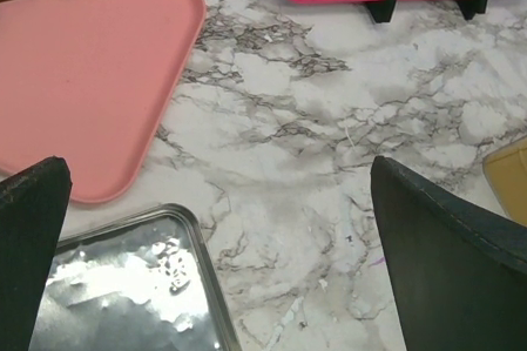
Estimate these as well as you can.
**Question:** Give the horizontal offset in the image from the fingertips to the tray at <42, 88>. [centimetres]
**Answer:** Left by 13.9 cm.

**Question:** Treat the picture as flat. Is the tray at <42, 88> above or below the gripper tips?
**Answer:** Above.

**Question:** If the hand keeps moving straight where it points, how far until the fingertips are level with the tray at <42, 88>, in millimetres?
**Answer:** 168 mm.

